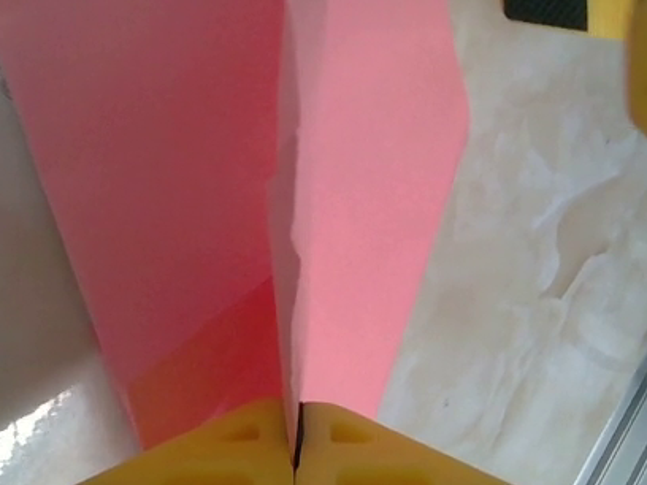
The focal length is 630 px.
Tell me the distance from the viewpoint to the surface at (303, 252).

around 5.1 inches

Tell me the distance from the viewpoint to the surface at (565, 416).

around 8.3 inches

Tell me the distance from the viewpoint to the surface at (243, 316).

around 4.9 inches

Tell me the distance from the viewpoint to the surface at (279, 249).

around 5.0 inches

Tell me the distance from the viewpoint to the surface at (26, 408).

around 4.0 inches

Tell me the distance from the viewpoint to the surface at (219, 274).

around 4.7 inches

